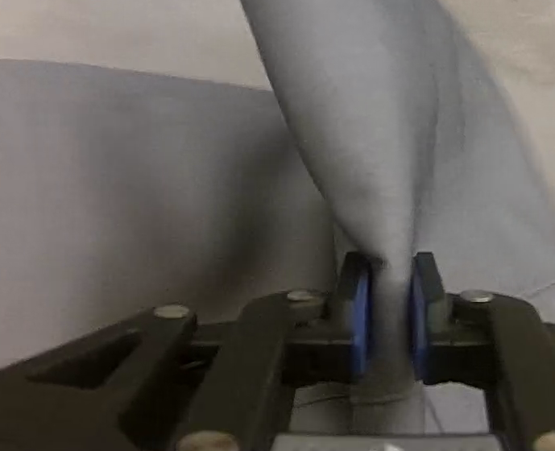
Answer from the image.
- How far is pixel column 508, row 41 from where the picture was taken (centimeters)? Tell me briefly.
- Roughly 44.2 cm.
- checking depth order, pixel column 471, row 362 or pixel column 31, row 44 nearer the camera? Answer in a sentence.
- I'd say pixel column 471, row 362.
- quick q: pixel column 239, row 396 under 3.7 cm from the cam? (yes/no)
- No.
